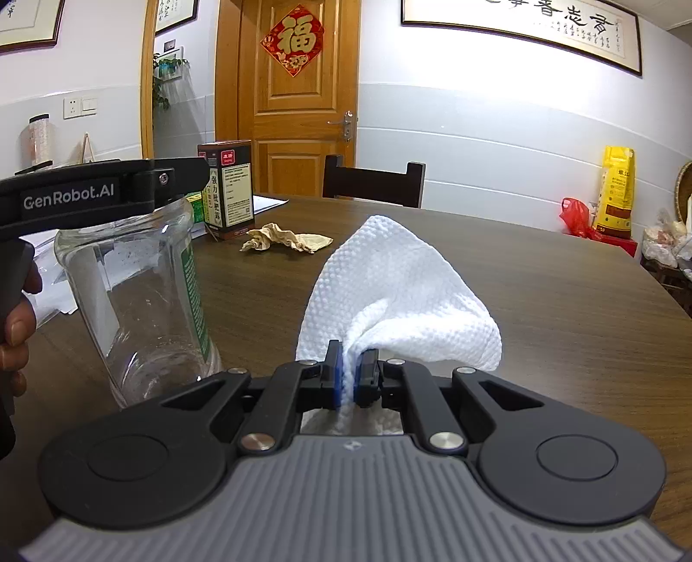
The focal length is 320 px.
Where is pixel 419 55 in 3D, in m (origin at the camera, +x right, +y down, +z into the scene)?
(0.394, -1.280, 1.569)

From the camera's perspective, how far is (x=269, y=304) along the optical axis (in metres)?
0.32

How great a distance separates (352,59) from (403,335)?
1.91 m

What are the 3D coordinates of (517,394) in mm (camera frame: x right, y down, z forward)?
(44, 33, 73)

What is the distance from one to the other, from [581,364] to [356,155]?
189.3cm

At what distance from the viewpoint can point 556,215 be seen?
5.584 ft

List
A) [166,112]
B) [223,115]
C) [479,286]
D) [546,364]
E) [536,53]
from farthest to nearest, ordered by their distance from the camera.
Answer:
1. [166,112]
2. [223,115]
3. [536,53]
4. [479,286]
5. [546,364]

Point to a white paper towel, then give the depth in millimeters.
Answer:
(398, 294), 154 millimeters

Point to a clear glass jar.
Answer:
(139,294)

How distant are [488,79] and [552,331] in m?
1.79

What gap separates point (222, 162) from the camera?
0.43 meters

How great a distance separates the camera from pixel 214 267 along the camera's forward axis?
1.287 ft

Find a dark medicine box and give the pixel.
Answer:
[227, 190]

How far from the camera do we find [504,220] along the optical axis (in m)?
1.83

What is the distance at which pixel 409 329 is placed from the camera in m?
0.14

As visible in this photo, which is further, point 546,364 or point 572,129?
point 572,129

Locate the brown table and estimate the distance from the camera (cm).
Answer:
[541, 303], 33.6 cm

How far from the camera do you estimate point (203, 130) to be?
2.17 m

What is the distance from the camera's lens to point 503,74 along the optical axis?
4.815ft

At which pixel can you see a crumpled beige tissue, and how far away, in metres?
(286, 240), 0.447 metres

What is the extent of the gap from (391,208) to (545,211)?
155.1cm

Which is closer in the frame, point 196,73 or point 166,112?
point 196,73

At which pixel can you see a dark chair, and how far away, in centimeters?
[374, 182], 116.9 centimeters
